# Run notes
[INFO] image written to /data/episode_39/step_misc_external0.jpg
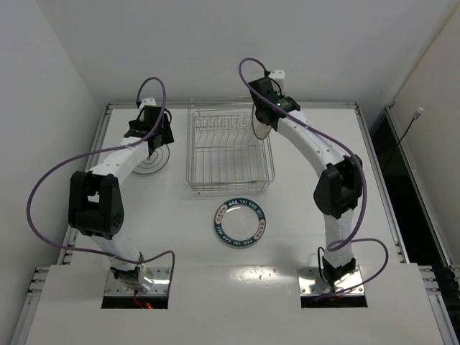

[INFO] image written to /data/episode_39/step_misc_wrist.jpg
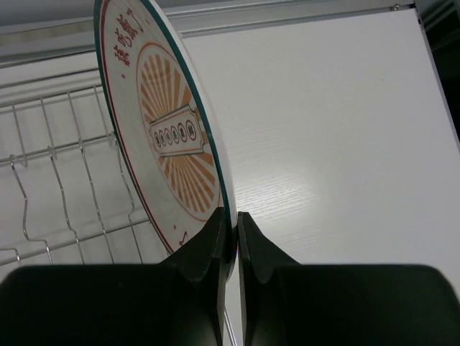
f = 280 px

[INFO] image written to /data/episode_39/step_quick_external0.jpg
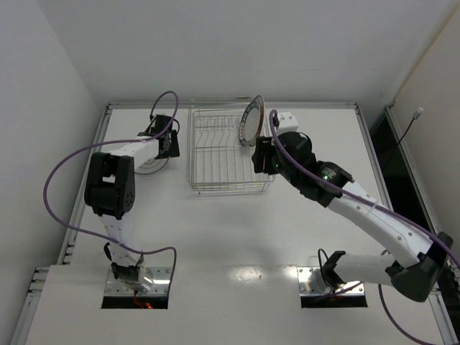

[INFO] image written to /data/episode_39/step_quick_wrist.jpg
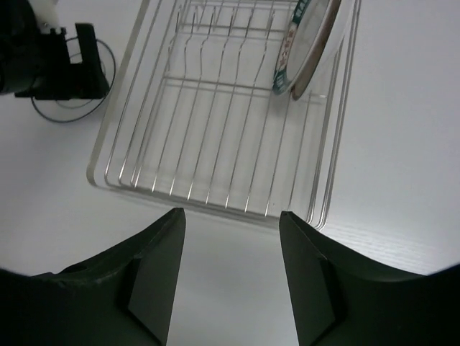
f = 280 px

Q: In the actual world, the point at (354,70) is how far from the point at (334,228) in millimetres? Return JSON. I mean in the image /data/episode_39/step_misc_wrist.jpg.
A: {"answer_mm": 236}
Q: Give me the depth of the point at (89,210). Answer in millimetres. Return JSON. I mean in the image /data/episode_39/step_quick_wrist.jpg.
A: {"answer_mm": 472}
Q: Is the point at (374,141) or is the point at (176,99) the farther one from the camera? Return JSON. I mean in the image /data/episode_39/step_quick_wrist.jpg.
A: {"answer": "point at (176,99)"}
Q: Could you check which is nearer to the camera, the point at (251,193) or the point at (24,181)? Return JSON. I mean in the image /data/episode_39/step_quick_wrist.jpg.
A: {"answer": "point at (251,193)"}
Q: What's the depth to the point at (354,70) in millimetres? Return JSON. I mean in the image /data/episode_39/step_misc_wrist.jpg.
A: {"answer_mm": 423}
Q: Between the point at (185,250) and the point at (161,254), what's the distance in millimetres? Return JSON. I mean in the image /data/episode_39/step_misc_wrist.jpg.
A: {"answer_mm": 267}
